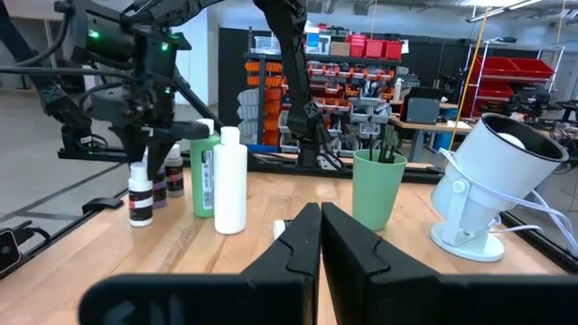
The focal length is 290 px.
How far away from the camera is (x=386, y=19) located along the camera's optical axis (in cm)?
433.3

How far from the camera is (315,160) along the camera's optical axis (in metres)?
0.73

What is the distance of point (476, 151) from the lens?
0.39m

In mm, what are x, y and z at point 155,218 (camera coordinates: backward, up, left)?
(-487, -91, 224)

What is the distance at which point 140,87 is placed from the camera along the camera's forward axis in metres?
0.39

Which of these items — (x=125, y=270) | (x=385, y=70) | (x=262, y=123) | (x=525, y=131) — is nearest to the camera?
(x=125, y=270)

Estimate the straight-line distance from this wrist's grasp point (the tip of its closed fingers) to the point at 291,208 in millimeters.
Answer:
453

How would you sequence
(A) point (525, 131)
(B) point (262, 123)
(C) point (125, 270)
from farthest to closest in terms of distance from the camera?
(B) point (262, 123) → (A) point (525, 131) → (C) point (125, 270)

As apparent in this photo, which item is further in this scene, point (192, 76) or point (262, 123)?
point (192, 76)

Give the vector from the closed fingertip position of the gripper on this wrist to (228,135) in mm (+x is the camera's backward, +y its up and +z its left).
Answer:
(-309, 59, 98)

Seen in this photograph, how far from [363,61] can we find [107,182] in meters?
2.51

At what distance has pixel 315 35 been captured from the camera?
2.15 metres

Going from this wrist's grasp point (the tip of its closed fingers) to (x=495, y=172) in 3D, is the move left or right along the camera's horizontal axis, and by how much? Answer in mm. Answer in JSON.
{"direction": "right", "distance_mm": 254}

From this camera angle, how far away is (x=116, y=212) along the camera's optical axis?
49.9 cm

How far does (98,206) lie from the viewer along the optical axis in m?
0.51

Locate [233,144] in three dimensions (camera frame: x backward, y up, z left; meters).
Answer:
(-0.421, 0.028, 0.081)

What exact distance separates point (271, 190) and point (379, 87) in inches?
71.40

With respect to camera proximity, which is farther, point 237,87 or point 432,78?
point 432,78

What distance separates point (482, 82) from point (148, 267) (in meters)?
4.64

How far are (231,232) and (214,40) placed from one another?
4.34 metres

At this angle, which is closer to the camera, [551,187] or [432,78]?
[551,187]

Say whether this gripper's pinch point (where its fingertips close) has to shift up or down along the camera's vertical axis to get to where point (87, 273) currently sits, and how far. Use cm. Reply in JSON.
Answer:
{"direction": "down", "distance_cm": 11.3}

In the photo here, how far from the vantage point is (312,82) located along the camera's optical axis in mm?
2233

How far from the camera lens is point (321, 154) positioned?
29.14 inches

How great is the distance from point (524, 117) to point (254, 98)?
226.7 cm

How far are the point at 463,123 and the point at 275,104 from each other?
1.50m

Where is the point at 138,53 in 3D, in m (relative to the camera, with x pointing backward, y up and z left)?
(-0.392, 0.149, 0.204)
